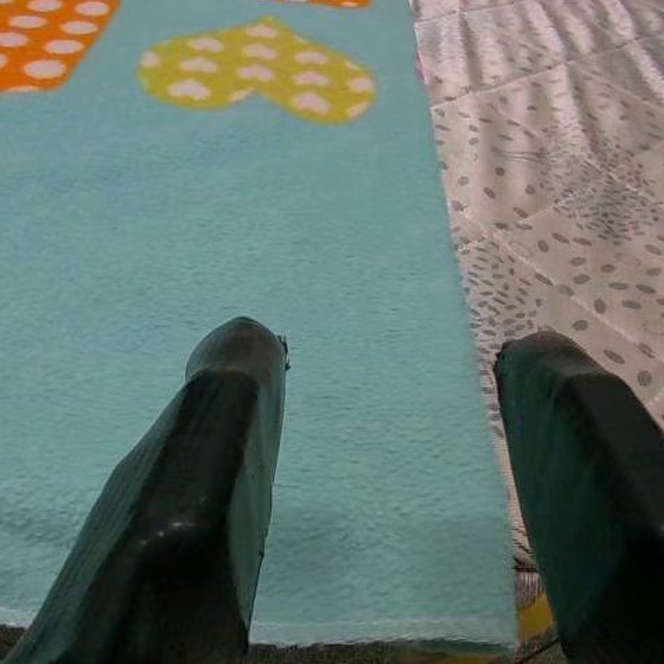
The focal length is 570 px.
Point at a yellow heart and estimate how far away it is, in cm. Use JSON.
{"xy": [199, 71], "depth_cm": 31.1}
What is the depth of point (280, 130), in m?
0.282
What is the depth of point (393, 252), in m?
0.235
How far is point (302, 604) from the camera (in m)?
0.149
